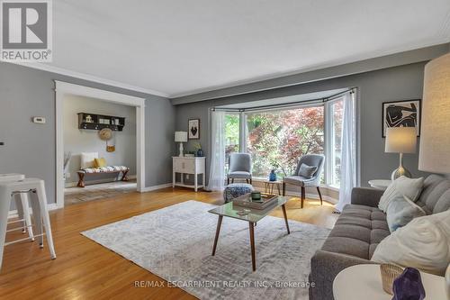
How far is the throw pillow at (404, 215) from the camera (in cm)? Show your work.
Endpoints: (388, 229), (425, 210)
Real size ≈ 29.1 cm
Apparent size = √((425 − 388)² + (229 − 210)²) = 42 px
Focal length ≈ 220 px
Distance = focal length × real size ÷ apparent size = 220 × 29.1 ÷ 42 = 152.4 cm
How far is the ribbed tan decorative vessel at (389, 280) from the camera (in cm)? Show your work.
Endpoints: (391, 263), (391, 295)
Real size ≈ 11.3 cm
Apparent size = 295 − 263 = 32 px
Distance = focal length × real size ÷ apparent size = 220 × 11.3 ÷ 32 = 77.7 cm
